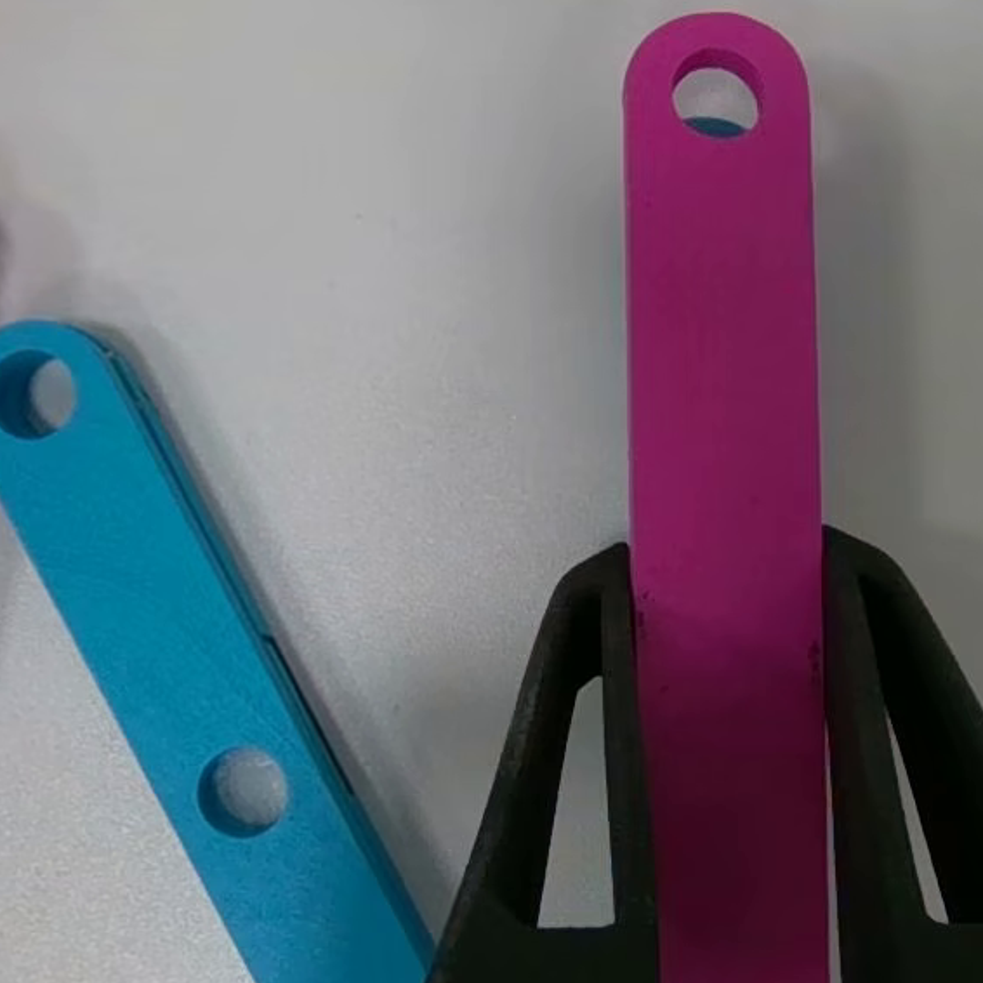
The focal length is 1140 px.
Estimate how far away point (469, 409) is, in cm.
13.3
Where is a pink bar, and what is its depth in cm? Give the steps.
Pixel: (725, 337)
Opposite edges: (631, 570), (822, 566)
Size in the image = √((822 − 631)² + (570 − 566)²) = 191 px
Physical size ≈ 2.0 cm
Distance = focal length × physical size ÷ size in the image = 1140 × 2.0 ÷ 191 = 11.9 cm
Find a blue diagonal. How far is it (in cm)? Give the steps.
Pixel: (191, 683)
Opposite edges: (151, 785), (307, 702)
Size in the image = √((307 − 151)² + (785 − 702)²) = 177 px
Physical size ≈ 1.9 cm
Distance = focal length × physical size ÷ size in the image = 1140 × 1.9 ÷ 177 = 12.2 cm
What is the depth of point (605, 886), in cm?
13.1
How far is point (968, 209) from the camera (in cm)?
13.4
